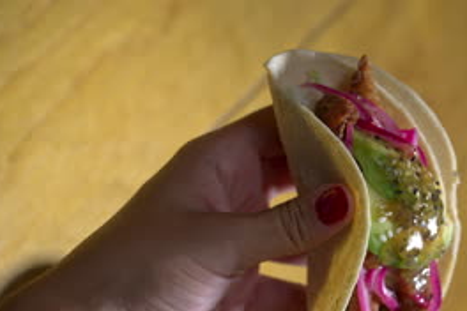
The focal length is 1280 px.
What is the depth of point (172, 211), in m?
0.508
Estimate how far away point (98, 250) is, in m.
0.498
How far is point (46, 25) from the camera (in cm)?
54.7
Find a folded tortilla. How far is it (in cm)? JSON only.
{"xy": [340, 166], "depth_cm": 49.8}
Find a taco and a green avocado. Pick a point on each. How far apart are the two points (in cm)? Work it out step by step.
Taco: at (386, 202), depth ≈ 51.5 cm
Green avocado: at (402, 205), depth ≈ 51.4 cm
Offset in the image plane ≈ 0.7 cm
Depth offset = 51.5 - 51.4 = 0.1 cm
Total distance = sqrt(offset in the image plane^2 + depth offset^2) = sqrt(0.7^2 + 0.1^2) = 0.7 cm
